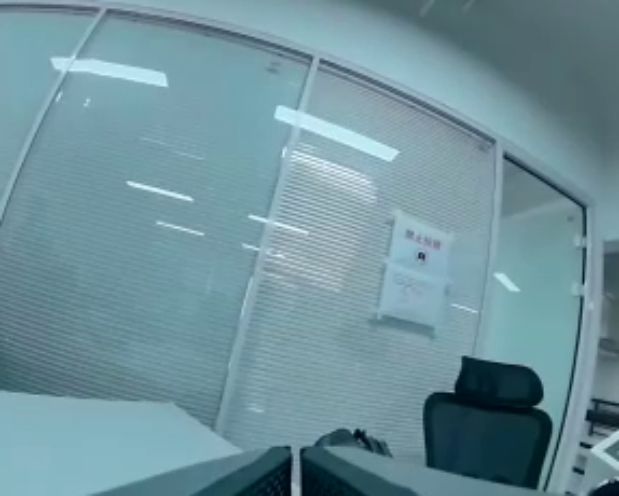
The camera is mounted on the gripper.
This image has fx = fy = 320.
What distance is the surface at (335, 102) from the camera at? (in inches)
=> 56.8
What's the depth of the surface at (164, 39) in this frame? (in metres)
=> 1.295
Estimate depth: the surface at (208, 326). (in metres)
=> 1.121
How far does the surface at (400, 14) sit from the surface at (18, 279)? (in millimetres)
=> 2285
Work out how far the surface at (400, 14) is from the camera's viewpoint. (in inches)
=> 66.5
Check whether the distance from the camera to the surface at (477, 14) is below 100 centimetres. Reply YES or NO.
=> NO.
